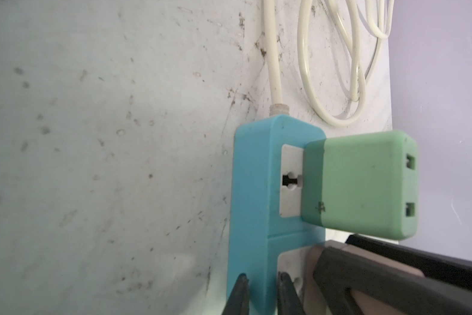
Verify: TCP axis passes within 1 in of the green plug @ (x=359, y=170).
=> no
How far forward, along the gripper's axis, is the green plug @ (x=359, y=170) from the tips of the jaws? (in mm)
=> 16 mm
